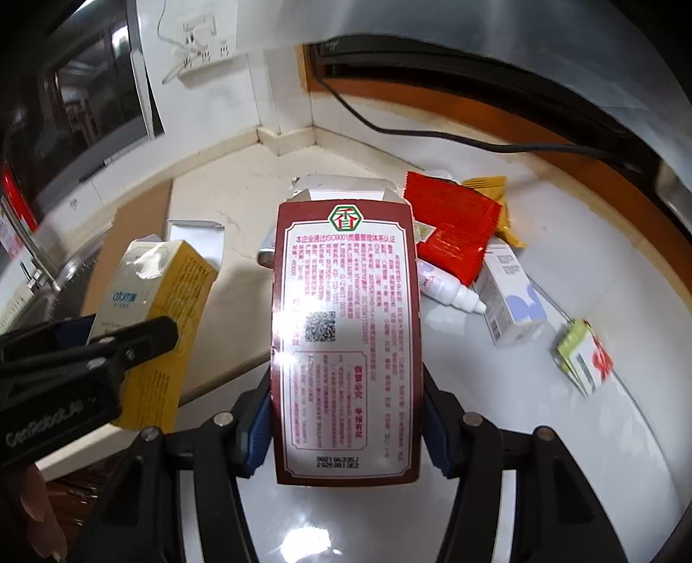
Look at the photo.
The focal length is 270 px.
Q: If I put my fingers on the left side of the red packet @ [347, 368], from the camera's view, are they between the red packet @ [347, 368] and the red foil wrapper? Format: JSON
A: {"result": "no"}
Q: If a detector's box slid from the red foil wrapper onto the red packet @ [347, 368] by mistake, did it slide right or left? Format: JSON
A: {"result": "left"}
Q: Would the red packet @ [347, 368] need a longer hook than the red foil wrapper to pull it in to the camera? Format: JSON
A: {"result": "no"}
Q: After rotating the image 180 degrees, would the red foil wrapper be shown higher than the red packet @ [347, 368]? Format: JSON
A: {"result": "no"}
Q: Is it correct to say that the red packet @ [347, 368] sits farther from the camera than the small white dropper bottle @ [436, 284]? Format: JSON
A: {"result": "no"}
